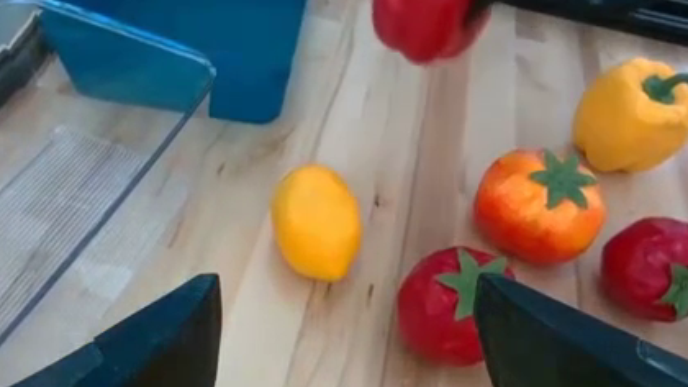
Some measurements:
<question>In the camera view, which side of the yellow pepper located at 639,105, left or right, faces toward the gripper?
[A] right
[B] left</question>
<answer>[B]</answer>
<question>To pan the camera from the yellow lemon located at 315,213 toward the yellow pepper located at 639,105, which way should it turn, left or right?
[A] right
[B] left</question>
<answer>[A]</answer>
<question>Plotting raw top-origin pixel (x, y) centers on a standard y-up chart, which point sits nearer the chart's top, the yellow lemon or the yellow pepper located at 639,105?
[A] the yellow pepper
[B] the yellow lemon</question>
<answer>[B]</answer>
